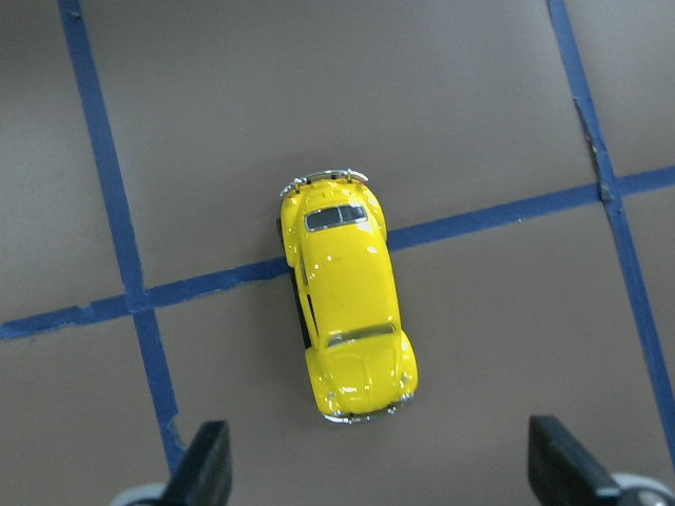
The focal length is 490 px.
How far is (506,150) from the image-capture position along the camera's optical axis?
0.249 meters

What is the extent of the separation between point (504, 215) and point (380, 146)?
7.2 centimetres

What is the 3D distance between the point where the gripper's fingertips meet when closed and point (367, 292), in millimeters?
59

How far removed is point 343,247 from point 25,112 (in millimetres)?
165

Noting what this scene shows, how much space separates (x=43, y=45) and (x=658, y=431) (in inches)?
14.12

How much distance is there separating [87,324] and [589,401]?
246 mm

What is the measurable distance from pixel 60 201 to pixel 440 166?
0.183m

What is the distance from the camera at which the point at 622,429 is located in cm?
24.4

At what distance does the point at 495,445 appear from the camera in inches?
9.38

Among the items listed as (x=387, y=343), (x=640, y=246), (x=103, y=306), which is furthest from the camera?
(x=640, y=246)

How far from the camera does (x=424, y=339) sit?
0.239 meters

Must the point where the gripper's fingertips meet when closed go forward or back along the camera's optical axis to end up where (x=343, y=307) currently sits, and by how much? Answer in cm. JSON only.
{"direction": "forward", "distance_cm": 4.0}

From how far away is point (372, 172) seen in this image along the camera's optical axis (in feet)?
0.796

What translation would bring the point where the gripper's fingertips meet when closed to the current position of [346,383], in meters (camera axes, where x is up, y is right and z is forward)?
(0.003, -0.010, 0.048)

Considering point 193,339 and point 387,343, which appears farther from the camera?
point 193,339

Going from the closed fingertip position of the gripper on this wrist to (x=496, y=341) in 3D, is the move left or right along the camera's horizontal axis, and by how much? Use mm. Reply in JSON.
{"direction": "right", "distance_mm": 65}

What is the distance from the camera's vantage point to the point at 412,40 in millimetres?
248

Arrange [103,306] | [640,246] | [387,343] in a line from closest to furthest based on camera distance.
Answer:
[387,343]
[103,306]
[640,246]

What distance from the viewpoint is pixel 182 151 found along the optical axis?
0.769ft

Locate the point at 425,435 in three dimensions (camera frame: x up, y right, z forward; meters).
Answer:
(-0.090, 0.040, 0.236)

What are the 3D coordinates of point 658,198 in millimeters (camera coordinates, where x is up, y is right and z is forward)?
(27, 165, 254)

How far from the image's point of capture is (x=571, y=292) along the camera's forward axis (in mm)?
247

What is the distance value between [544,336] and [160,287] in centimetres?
18.9

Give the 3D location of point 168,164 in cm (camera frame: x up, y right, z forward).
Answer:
(4.1, -8.4, 23.3)

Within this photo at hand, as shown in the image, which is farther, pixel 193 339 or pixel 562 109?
pixel 562 109

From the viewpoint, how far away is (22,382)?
221mm

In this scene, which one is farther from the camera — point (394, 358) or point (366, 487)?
point (366, 487)
